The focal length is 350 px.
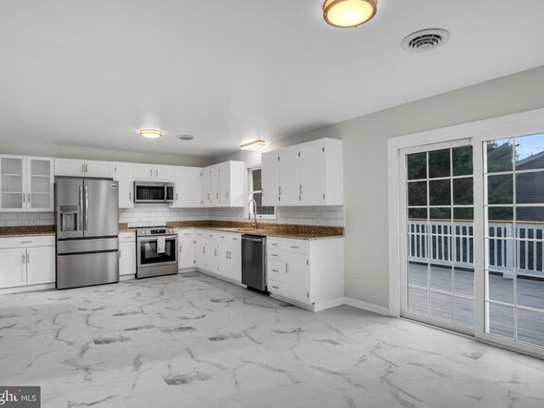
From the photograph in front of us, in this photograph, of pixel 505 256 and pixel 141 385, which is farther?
pixel 505 256

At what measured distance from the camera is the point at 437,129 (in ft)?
11.8

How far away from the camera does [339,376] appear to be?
263cm

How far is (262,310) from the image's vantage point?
173 inches

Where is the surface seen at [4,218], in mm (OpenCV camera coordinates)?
(-4475, 240, 5902)

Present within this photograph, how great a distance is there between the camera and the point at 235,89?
3474 mm

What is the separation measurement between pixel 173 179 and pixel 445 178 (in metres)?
5.27

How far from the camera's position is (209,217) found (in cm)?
803

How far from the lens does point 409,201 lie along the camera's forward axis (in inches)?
157

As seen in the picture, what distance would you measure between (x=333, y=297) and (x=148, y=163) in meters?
4.75

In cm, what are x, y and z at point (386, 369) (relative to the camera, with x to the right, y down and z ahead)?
(92, 132, 274)

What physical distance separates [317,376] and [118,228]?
4.85 m

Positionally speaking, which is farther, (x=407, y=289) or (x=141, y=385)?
(x=407, y=289)

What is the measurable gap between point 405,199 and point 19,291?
5911 millimetres

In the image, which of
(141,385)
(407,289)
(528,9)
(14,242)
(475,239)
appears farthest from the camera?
(14,242)

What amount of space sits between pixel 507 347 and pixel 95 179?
6301mm

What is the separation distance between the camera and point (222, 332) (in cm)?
363

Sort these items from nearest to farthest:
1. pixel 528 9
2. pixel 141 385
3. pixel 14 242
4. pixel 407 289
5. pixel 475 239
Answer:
pixel 528 9
pixel 141 385
pixel 475 239
pixel 407 289
pixel 14 242

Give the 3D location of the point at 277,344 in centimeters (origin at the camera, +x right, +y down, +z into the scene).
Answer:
(6, 133, 328)

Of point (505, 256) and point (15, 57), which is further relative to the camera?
point (505, 256)

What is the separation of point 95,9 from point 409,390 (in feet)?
10.5

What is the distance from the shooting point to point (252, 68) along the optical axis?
2.95 meters

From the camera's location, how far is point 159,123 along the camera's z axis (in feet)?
15.9
